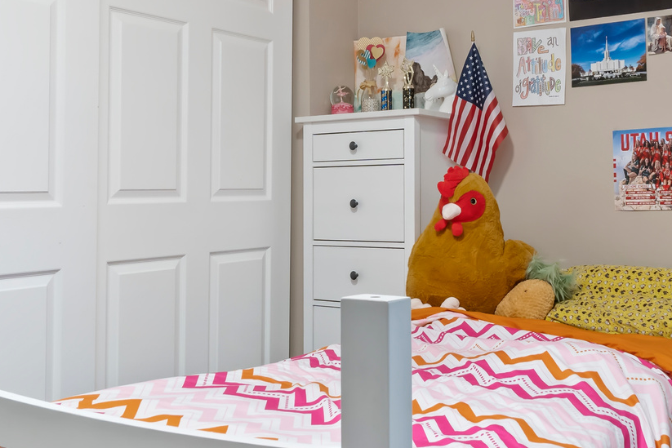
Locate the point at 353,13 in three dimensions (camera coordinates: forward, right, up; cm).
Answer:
(356, 10, 94)

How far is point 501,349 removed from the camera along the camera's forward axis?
2.08 meters

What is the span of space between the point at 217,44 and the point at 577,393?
1.96 m

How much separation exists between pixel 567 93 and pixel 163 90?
4.77 ft

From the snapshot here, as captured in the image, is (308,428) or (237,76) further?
(237,76)

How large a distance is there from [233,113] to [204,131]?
0.50 feet

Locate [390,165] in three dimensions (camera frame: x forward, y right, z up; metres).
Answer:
(3.00, 0.22, 0.22)

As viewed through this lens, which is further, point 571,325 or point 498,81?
point 498,81

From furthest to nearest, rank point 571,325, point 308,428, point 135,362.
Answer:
point 135,362
point 571,325
point 308,428

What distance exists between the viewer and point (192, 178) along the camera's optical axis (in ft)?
9.79

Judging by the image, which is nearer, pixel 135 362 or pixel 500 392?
pixel 500 392

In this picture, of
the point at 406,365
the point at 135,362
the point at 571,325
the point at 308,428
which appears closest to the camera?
the point at 406,365

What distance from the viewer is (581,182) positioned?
2895 millimetres

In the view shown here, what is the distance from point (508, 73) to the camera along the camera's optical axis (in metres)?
3.07

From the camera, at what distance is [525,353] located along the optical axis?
1.98 meters

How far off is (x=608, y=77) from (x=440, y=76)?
0.72 meters

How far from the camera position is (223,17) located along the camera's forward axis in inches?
121

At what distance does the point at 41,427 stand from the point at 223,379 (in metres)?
0.68

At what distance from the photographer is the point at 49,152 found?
2569 millimetres

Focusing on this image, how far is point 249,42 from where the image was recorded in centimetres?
316

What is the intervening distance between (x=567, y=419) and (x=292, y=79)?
216 cm

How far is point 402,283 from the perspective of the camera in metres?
3.01

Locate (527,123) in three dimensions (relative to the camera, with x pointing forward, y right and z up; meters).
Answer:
(3.03, 0.76, 0.40)
